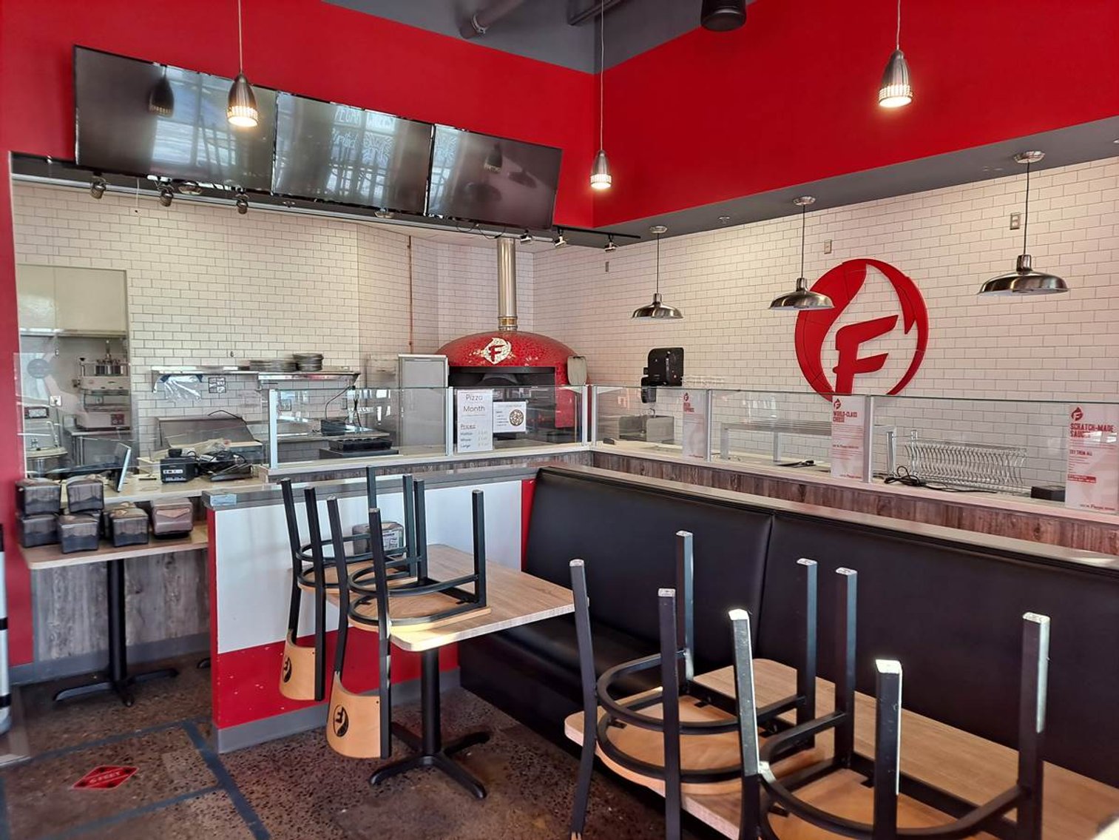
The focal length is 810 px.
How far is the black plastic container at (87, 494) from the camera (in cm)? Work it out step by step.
Edge pixels: (65, 494), (104, 494)
Real size ≈ 19.7 cm
Size in pixels = 104 − 65 = 39 px
Distance = focal length × real size / size in pixels = 810 × 19.7 / 39 = 409.2 cm
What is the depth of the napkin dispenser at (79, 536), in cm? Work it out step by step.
Edge pixels: (58, 533), (99, 533)
Real size ≈ 20.0 cm
Size in pixels = 99 − 58 = 41 px
Distance = focal length × real size / size in pixels = 810 × 20.0 / 41 = 395.1 cm
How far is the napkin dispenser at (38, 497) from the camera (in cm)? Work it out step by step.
Edge pixels: (16, 497), (61, 497)
Real size ≈ 23.0 cm
Size in pixels = 61 − 16 = 45 px
Distance = focal length × real size / size in pixels = 810 × 23.0 / 45 = 414.0 cm
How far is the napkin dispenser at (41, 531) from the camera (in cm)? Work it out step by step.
Edge pixels: (19, 531), (58, 531)
Real size ≈ 19.7 cm
Size in pixels = 58 − 19 = 39 px
Distance = focal length × real size / size in pixels = 810 × 19.7 / 39 = 409.2 cm
